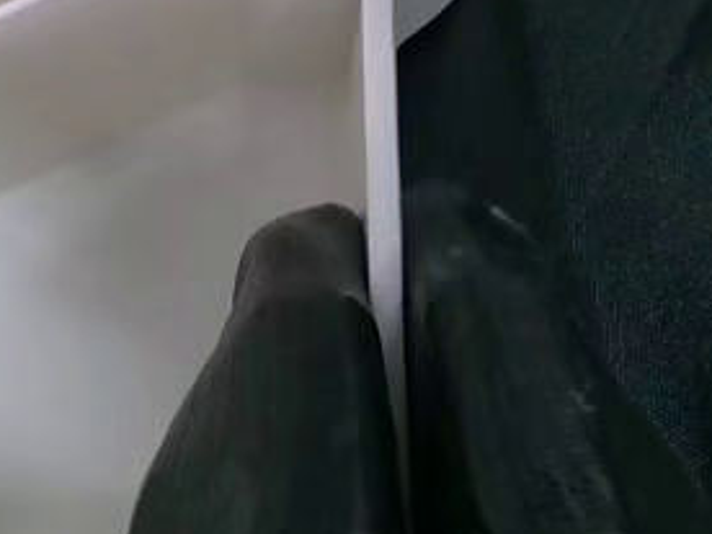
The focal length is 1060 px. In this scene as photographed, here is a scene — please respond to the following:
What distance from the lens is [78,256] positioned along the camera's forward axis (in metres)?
0.136

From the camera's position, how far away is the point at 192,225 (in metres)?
0.136

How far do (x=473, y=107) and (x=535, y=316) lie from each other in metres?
0.071

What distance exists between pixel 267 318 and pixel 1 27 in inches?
2.38

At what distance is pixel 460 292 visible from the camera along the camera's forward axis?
0.072 metres

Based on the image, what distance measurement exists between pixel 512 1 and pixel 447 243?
0.244ft

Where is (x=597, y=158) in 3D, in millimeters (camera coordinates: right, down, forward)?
(30, -14, 135)

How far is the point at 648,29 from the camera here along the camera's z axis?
0.461 feet

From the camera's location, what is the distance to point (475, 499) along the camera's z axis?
0.063 m

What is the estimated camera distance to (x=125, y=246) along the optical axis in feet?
0.448

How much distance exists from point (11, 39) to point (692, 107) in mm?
85

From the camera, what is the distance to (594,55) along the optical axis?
0.139m

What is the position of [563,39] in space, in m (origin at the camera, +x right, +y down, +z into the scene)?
(0.027, -0.030, 0.140)

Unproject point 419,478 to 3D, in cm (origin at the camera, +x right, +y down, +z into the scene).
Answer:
(0.4, 1.4, 7.0)

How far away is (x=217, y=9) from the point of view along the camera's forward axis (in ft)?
0.393

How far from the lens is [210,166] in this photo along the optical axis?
136 millimetres
